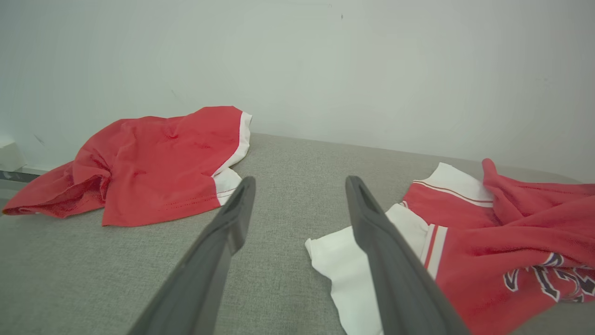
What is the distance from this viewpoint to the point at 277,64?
0.541m

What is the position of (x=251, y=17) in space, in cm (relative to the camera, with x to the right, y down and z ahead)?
(-10.6, -35.9, 49.5)

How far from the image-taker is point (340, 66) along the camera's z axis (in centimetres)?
54.3

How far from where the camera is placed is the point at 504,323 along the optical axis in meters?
0.170

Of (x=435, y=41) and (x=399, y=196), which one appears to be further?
(x=435, y=41)

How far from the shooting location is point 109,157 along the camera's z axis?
28.8cm

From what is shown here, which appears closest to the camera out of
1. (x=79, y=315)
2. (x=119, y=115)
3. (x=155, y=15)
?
(x=79, y=315)

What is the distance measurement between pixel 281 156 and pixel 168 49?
1.381ft

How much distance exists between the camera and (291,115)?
0.600 metres

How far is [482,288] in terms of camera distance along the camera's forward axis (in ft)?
0.620

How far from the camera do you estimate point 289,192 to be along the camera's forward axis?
290 millimetres

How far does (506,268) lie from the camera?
0.624ft

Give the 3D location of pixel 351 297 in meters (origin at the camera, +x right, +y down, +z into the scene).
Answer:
(0.044, 0.100, 0.185)

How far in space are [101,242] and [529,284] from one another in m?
0.399

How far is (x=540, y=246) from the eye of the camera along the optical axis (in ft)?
0.649

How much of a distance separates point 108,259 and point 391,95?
62.7cm

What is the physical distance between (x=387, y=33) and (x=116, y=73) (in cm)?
67.0

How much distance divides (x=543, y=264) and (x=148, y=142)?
0.491 m

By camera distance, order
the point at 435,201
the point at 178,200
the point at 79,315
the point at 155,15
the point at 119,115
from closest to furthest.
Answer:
the point at 79,315, the point at 178,200, the point at 435,201, the point at 155,15, the point at 119,115

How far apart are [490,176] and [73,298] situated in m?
0.472

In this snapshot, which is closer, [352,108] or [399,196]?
[399,196]

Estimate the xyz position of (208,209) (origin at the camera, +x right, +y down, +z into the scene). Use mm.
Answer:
(-100, 36, 247)
